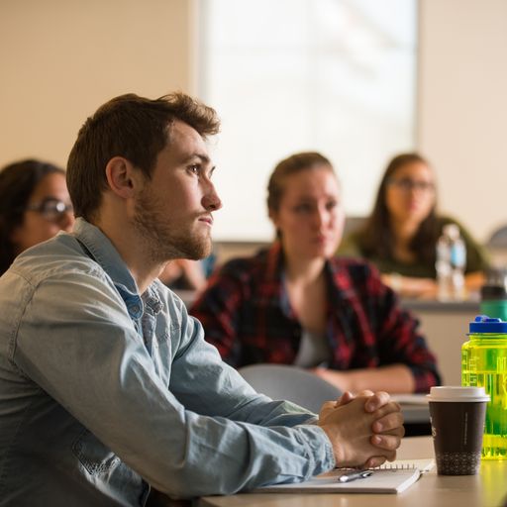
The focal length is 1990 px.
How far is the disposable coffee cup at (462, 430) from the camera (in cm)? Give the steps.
Edges: (458, 386), (458, 475)
Physical span across the view ≈ 12.8 cm
Span in the image = 475 − 386 = 89 px
Depth = focal length × physical span ÷ span in the image = 1990 × 12.8 ÷ 89 = 286.2 cm
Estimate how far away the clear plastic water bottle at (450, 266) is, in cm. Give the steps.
Edges: (450, 223), (450, 300)
Physical span across the view ≈ 28.7 cm
Span in the image = 300 − 223 = 77 px
Depth = focal length × physical span ÷ span in the image = 1990 × 28.7 ÷ 77 = 741.7 cm
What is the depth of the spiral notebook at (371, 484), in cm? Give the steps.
Edges: (256, 489), (418, 480)
Physical span across the view ≈ 22.6 cm
Span in the image = √((418 − 256)² + (489 − 480)²) = 162 px
Depth = focal length × physical span ÷ span in the image = 1990 × 22.6 ÷ 162 = 277.6 cm
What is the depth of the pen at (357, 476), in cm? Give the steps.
Edges: (338, 479), (373, 472)
Physical span across the view ≈ 5.1 cm
Span in the image = √((373 − 338)² + (479 − 472)²) = 36 px
Depth = focal length × physical span ÷ span in the image = 1990 × 5.1 ÷ 36 = 281.9 cm
